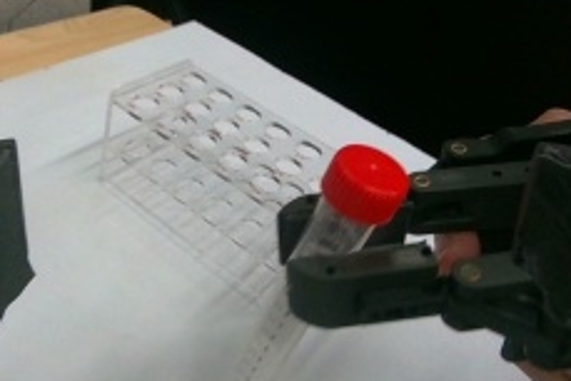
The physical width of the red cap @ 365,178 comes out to 1.9 cm.
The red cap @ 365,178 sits 13.7 cm from the camera.
